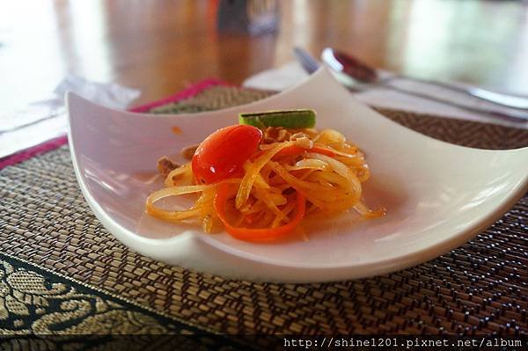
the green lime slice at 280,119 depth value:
0.390 meters.
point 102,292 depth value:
0.313 meters.
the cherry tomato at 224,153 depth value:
0.355 meters.
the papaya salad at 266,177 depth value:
0.359 meters.
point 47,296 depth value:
0.312 meters.
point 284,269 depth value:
0.289 meters.
